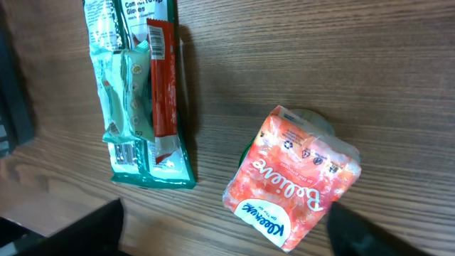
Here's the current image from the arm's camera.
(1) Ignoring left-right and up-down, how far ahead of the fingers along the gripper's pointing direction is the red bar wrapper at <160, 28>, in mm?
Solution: 183 millimetres.
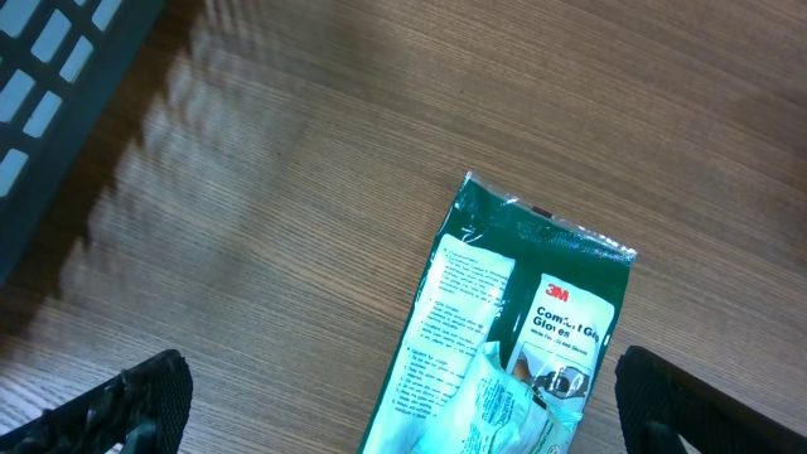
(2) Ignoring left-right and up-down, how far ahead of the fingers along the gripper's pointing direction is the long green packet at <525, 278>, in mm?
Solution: 158 millimetres.
